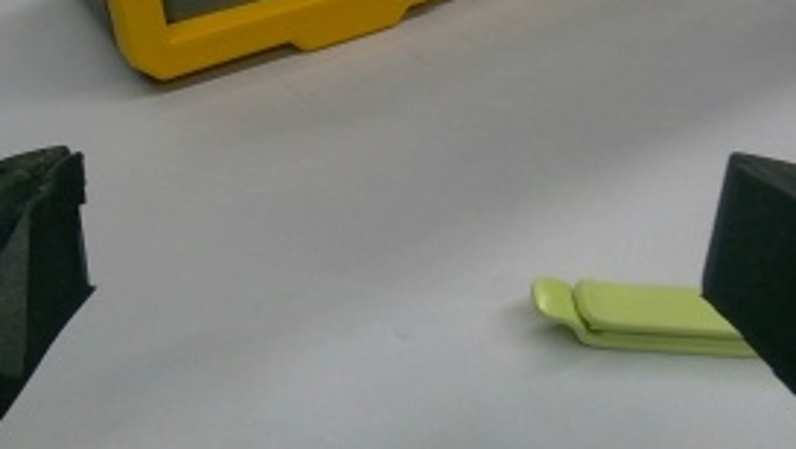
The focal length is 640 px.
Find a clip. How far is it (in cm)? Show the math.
Position in the image: (637, 316)
Endpoints: (642, 351), (646, 287)
Apparent size = sqrt((646 - 642)**2 + (351 - 287)**2) = 64 px
Real size ~ 1.6 cm
Distance = focal length * real size / apparent size = 640 * 1.6 / 64 = 16.0 cm
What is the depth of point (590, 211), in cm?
20.2
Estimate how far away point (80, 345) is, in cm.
16.5
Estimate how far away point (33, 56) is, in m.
0.298
